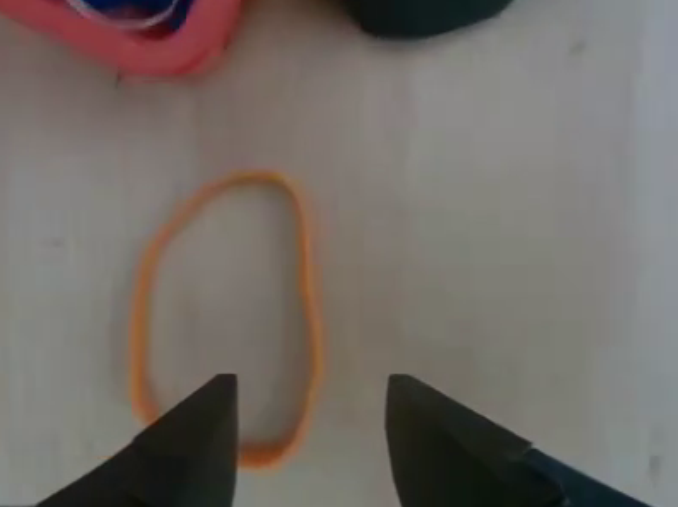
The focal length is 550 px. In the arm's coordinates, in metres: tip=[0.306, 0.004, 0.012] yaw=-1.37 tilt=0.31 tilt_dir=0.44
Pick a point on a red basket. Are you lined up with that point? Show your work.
Red basket: at (176, 53)
Where the gripper would land: (310, 381)
Offset right in the image ≈ -0.018 m
Offset up in the image ≈ 0.053 m
Image right, in the arm's axes = (cos(yaw), sin(yaw)) = (cos(-1.37), sin(-1.37)) = (0.199, -0.980)
Image up, in the arm's axes = (-sin(yaw), cos(yaw)) = (0.980, 0.199)
Move = offset right × image right + offset up × image up = -0.018 × (0.199, -0.980) + 0.053 × (0.980, 0.199) = (0.048, 0.028) m
Goal = tip + move = (0.306, 0.004) + (0.048, 0.028) = (0.354, 0.032) m
Length of the move = √(0.048² + 0.028²) = 0.056 m
Lined up (within 0.02 m)? 0.056 ≥ 0.02, so no
